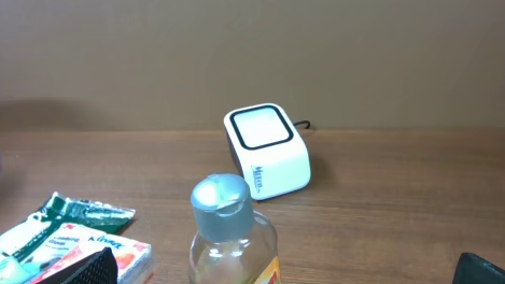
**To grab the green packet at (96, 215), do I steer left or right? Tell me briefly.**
Left.

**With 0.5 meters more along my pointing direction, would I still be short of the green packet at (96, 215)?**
No

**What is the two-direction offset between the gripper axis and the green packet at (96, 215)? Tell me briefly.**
It's 0.237 meters left and 0.193 meters down.

